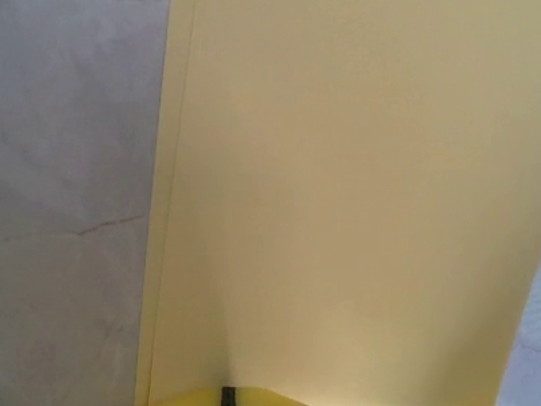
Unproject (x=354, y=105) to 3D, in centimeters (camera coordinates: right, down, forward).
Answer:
(1.3, -1.6, 8.8)

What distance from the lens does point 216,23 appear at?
0.220ft

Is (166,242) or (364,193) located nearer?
(166,242)

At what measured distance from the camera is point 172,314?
0.252 ft

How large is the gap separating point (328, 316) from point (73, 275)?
54 millimetres

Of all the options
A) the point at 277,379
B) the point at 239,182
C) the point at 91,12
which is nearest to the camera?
the point at 91,12

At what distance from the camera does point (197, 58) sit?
67mm

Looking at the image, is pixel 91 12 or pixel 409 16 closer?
pixel 91 12

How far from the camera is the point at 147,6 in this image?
0.196ft

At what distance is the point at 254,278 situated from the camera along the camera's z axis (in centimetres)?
8.6

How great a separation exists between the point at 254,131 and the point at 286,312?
35mm

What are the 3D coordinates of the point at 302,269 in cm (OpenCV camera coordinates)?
(0.5, 1.2, 9.3)

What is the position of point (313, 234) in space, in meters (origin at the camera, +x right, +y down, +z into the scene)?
(0.007, 0.005, 0.092)

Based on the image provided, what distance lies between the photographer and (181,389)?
83 millimetres

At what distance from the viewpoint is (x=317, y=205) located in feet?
0.296

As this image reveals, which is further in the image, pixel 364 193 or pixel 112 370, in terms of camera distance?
pixel 364 193

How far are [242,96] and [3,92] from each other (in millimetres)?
32

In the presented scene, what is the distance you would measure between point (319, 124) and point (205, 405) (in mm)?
47

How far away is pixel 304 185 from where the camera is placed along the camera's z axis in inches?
3.42

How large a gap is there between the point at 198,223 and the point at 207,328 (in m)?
0.019

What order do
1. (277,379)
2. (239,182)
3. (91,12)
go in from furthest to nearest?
(277,379) → (239,182) → (91,12)

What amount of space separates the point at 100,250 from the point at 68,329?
0.036ft

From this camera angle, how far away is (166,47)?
2.49 inches
